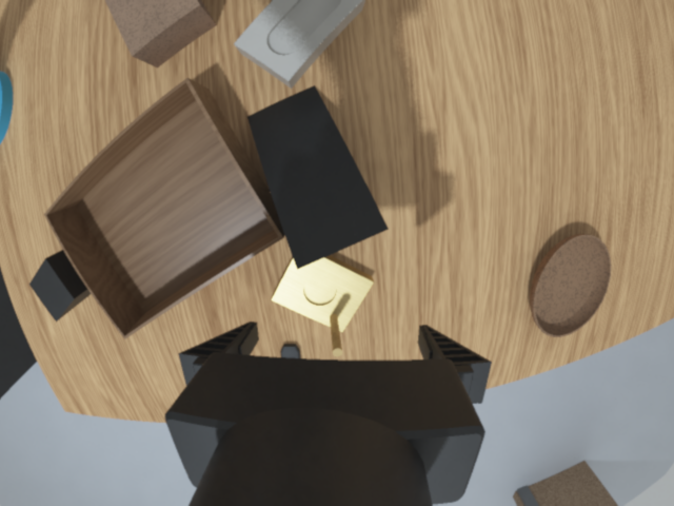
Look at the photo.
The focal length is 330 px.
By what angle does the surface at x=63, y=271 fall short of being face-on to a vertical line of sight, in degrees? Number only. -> 90
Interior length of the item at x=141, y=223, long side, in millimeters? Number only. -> 161
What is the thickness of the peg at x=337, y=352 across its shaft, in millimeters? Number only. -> 7
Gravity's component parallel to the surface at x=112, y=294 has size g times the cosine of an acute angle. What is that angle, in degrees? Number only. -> 0
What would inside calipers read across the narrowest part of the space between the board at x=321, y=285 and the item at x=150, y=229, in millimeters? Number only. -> 16
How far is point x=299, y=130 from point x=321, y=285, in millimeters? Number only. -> 121
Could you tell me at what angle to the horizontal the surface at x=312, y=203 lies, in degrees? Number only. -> 37
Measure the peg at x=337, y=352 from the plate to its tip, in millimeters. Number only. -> 51
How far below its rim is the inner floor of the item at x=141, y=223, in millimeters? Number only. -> 43
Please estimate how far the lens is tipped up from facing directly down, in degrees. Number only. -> 18
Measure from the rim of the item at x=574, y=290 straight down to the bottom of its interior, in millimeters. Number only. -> 16
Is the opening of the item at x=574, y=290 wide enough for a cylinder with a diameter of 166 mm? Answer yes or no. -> no
